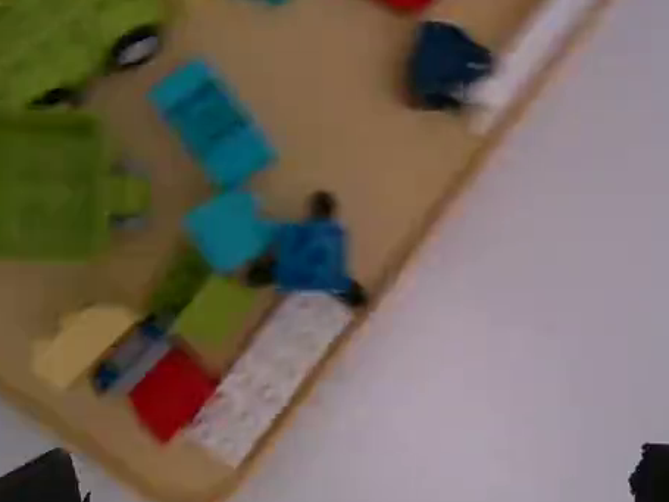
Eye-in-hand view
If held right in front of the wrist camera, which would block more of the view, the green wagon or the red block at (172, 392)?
The green wagon.
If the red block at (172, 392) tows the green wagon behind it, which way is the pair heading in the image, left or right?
Right.
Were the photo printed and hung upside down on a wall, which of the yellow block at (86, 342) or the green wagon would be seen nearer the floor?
The green wagon.
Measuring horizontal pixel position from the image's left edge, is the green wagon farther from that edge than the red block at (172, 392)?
No.
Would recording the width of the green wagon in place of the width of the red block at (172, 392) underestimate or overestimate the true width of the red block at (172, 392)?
Overestimate.
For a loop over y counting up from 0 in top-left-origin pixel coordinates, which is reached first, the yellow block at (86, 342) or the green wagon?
The green wagon.
